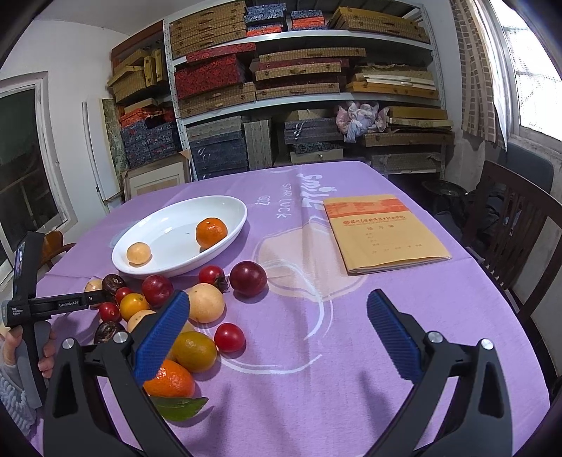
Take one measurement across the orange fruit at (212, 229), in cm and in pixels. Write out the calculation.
Actual span ~ 4.7 cm
Endpoints: (196, 240), (223, 222)
Apparent span = sqrt((223 - 196)**2 + (240 - 222)**2) = 32 px
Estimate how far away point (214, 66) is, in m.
0.969
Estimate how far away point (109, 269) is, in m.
0.312
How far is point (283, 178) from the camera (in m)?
0.608
